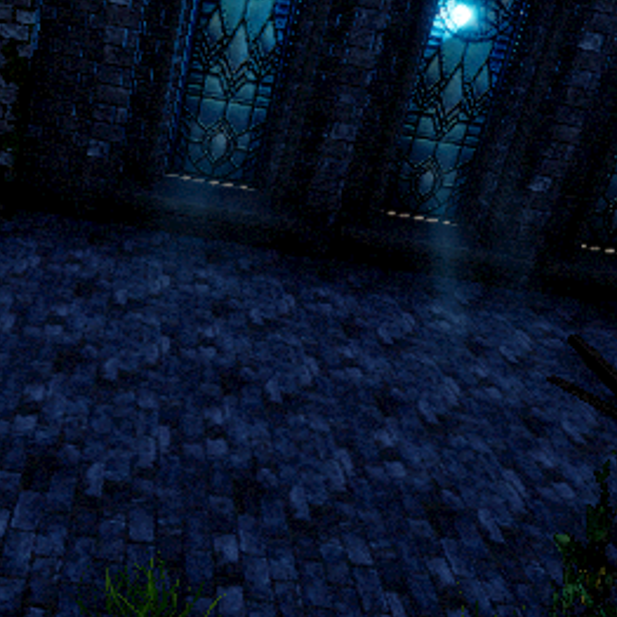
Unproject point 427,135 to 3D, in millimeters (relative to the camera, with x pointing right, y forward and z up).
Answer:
(1623, 10509, 2435)

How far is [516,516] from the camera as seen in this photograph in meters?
6.34

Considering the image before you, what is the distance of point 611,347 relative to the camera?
1017 centimetres

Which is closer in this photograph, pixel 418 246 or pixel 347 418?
pixel 347 418

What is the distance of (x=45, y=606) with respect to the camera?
434 centimetres

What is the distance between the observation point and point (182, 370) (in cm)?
698

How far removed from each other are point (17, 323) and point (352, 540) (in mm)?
3660

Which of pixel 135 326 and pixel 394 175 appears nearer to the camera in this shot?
pixel 135 326

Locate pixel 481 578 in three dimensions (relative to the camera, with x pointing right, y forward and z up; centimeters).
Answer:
(116, 559, -182)

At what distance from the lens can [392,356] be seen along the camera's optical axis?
27.4 feet

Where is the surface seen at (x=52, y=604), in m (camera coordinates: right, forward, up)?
(-1.47, 4.37, -1.67)

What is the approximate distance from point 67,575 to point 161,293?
416 cm

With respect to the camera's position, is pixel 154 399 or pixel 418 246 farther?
pixel 418 246

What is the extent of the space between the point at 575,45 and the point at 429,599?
7.54 m

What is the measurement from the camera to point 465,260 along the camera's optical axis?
34.8 ft

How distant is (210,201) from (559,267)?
4.93 m

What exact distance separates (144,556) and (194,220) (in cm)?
590

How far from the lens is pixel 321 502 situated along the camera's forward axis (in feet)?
19.1

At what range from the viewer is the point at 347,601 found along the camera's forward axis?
5035 millimetres

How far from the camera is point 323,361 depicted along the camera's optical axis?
25.8 ft

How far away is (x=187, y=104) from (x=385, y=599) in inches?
267

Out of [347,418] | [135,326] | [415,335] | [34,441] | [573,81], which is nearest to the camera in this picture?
[34,441]

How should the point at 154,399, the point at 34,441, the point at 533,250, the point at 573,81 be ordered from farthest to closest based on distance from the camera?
the point at 533,250 → the point at 573,81 → the point at 154,399 → the point at 34,441
